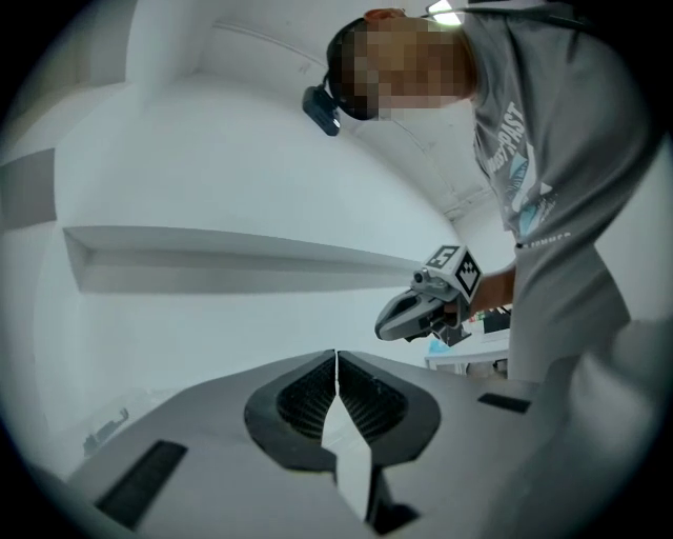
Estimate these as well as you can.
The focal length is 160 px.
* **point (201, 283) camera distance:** 393 mm.
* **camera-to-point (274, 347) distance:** 483 mm.
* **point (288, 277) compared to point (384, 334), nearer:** Point (384, 334).
